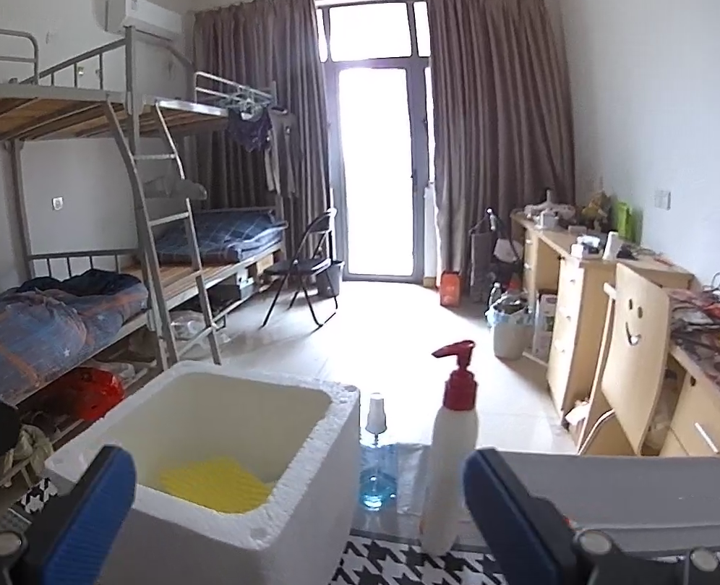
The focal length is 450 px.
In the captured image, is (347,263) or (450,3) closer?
(450,3)

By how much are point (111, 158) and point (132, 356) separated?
1.663 m

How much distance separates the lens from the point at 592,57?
8.268 feet

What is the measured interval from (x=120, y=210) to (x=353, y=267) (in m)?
2.125

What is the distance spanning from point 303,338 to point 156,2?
10.793ft

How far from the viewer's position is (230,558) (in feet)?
0.609

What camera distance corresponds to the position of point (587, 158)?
2983mm

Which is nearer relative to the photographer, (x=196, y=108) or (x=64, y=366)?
(x=64, y=366)

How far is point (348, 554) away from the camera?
14.02 inches

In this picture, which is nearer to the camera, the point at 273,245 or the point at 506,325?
the point at 506,325

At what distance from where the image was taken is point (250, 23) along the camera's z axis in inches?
137.34

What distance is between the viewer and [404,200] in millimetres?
3895

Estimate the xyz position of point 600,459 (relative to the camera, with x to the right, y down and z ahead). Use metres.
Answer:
(0.312, 0.199, 0.473)

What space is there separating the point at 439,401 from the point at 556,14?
3377 millimetres

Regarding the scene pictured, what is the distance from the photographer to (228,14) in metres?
3.500

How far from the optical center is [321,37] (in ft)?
11.622

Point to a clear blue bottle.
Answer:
(376,466)

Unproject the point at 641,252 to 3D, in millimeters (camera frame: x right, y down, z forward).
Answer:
(1425, -226, 1901)
